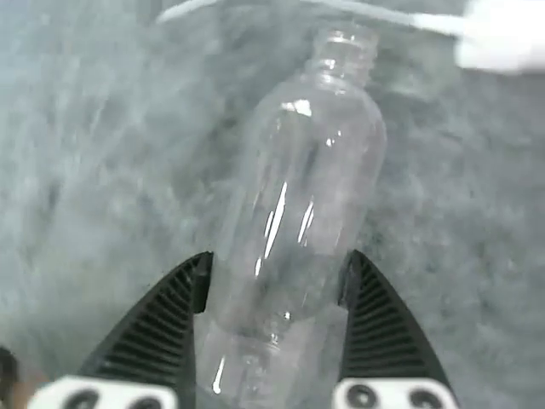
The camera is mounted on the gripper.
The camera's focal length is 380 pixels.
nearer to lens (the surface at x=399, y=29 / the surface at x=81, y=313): the surface at x=399, y=29
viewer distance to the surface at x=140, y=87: 14 centimeters
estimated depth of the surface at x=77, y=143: 14 centimeters
